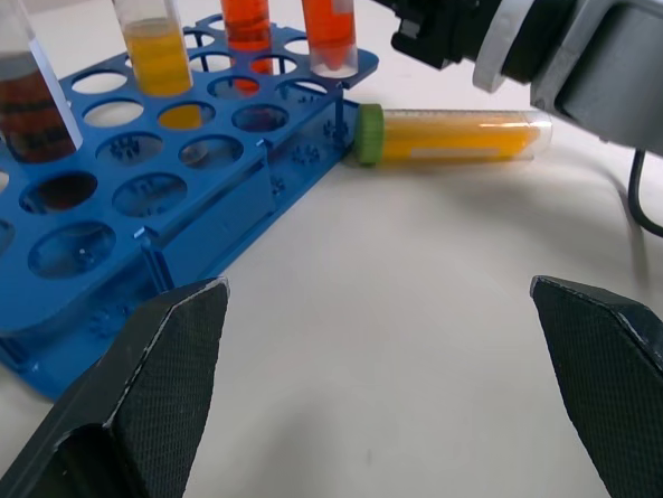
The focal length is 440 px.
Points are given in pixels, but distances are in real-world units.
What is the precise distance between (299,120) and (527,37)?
105 mm

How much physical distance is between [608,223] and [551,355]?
17.8 centimetres

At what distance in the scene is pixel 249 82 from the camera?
24.9cm

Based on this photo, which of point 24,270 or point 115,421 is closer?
point 115,421

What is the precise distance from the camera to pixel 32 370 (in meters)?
0.164

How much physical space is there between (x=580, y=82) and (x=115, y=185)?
186mm

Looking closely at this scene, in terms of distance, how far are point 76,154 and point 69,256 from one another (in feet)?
0.159

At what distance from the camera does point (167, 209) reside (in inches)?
7.29

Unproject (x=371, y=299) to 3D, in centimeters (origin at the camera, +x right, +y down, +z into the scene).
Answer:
(1.8, 2.3, 19.7)

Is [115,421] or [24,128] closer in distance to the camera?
[115,421]

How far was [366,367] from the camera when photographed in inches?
6.79

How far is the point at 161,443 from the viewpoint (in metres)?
0.066

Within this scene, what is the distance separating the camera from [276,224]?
232 millimetres

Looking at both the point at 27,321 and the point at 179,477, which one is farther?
the point at 27,321

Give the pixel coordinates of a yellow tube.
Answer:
[452,135]

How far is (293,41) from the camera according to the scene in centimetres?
29.0

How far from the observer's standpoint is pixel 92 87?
0.888ft

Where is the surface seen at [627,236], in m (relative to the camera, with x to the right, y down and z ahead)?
(0.156, -0.007, 0.227)
